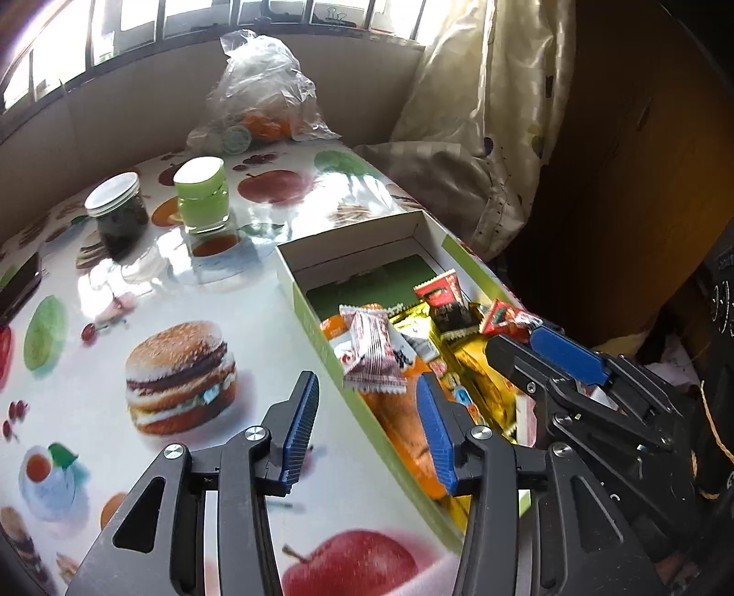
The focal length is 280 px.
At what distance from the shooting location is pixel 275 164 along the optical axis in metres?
0.343

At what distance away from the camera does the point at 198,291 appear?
0.206 meters

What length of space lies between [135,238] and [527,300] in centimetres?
99.2

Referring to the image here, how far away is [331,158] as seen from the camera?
36.9cm

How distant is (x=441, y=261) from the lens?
26.1 centimetres

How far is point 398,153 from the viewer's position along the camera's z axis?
1.787 feet

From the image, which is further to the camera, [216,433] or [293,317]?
[293,317]

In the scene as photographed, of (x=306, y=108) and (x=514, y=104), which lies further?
(x=514, y=104)

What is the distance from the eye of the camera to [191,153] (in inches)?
13.19

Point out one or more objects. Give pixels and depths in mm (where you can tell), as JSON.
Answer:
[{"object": "worktop", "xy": [138, 284], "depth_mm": 196}, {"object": "white lid", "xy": [113, 191]}, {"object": "clear plastic bag", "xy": [262, 92]}, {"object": "green-lidded jar", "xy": [202, 197], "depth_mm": 215}, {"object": "green box", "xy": [317, 321]}]

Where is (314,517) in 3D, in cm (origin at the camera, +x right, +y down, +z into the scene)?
(-3.0, 12.3, 13.1)

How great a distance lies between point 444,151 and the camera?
1.680 feet

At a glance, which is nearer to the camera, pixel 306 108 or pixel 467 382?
pixel 467 382

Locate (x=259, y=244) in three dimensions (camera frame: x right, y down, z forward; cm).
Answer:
(-9.9, -6.0, 24.7)

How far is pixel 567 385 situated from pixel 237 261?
25.4 centimetres

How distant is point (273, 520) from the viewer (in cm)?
12.4

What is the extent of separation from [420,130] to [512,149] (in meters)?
0.227

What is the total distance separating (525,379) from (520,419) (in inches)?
3.12
